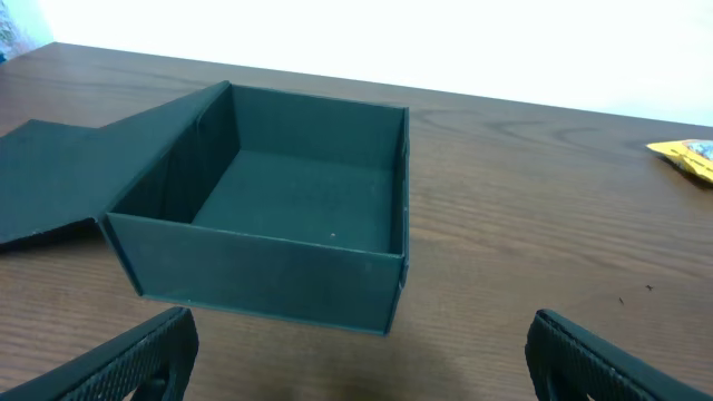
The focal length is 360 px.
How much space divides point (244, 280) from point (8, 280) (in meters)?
0.183

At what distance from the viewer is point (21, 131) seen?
0.376 meters

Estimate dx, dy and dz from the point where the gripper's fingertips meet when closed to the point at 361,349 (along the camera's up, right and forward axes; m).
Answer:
(-0.067, 0.002, 0.151)

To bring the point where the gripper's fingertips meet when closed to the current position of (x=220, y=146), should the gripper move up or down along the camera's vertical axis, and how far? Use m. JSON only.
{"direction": "up", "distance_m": 0.086}

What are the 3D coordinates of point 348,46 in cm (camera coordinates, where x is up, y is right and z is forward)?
(25.0, -1.9, 58.4)

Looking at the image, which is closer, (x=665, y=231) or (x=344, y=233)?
(x=344, y=233)

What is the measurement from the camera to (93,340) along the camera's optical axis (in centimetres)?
23.3

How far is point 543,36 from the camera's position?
0.556m

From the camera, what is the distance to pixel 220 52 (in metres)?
0.603

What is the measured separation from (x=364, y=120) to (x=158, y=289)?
0.766 feet

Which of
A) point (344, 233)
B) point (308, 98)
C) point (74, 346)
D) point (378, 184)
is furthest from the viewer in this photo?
point (378, 184)

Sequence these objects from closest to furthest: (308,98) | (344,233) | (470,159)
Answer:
1. (344,233)
2. (308,98)
3. (470,159)

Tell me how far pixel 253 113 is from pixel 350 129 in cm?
10.1

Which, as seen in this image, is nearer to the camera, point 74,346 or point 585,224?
point 74,346

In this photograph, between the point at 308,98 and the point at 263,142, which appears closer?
the point at 308,98

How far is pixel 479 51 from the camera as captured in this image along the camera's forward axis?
1.888ft

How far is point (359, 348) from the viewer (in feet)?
0.808

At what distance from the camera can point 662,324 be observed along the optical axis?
28.3cm

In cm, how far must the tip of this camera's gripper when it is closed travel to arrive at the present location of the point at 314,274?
12.7

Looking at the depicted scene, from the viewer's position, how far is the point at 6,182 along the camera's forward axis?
0.312 meters

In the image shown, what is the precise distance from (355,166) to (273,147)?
9.2cm

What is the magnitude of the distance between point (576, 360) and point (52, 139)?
0.480 meters

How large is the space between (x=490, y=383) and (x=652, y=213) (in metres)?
0.303

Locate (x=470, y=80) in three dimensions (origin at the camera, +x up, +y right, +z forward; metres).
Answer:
(0.200, 0.185, 0.602)

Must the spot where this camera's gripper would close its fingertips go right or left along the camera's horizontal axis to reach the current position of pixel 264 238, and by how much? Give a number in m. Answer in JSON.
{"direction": "left", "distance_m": 0.052}

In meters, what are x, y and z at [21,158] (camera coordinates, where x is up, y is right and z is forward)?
(0.040, -0.322, 0.341)

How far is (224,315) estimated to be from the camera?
0.837 ft
